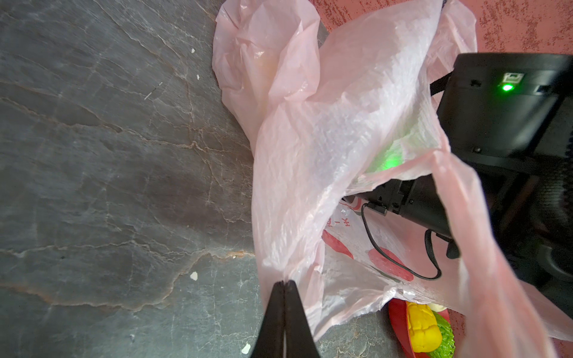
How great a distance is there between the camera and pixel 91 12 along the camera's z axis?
16.1 cm

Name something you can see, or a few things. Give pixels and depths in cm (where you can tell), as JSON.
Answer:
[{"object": "green fruit", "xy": [445, 338]}, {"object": "plastic bag", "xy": [325, 139]}, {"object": "yellow fruit", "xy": [421, 328], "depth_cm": 31.4}]

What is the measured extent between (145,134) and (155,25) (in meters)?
0.109

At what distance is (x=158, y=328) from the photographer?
0.469 ft

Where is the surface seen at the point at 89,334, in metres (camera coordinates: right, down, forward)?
(-0.117, 0.088, 0.121)

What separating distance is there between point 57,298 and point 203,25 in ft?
0.864

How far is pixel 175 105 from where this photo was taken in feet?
0.623

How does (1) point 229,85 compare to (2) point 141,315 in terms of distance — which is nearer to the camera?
(2) point 141,315

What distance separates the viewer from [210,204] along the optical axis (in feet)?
0.624

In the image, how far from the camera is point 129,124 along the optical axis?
16.0 centimetres

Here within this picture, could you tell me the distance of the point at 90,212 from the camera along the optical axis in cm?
13.3

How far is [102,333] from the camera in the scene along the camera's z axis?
12.4 cm

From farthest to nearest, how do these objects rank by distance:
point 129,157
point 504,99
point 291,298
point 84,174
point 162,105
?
point 162,105 → point 129,157 → point 84,174 → point 504,99 → point 291,298

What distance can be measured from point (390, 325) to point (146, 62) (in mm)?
498

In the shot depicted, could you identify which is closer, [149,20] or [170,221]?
[170,221]

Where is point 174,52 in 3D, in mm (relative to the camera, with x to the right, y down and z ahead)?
(-110, -118, 202)

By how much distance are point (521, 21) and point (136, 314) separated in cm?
76.7

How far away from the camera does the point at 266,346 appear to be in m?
0.062
